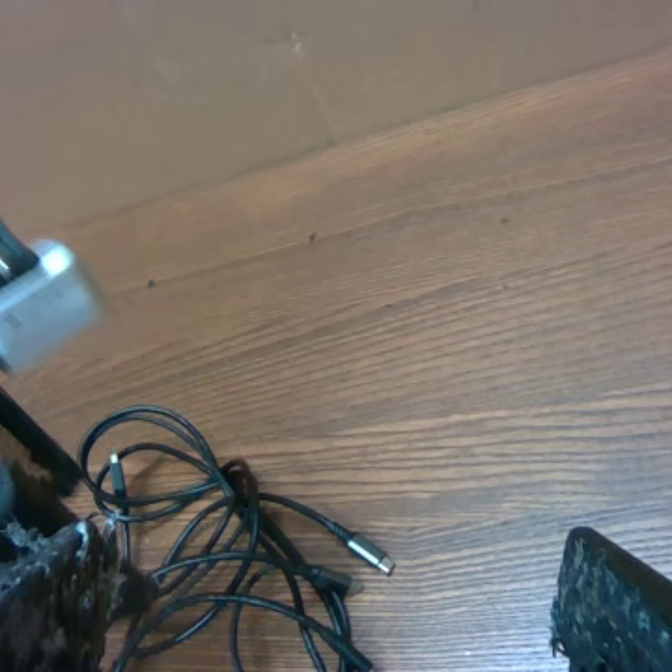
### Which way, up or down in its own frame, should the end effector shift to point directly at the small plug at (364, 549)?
It's down.

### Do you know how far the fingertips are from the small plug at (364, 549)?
It measures 28 cm.

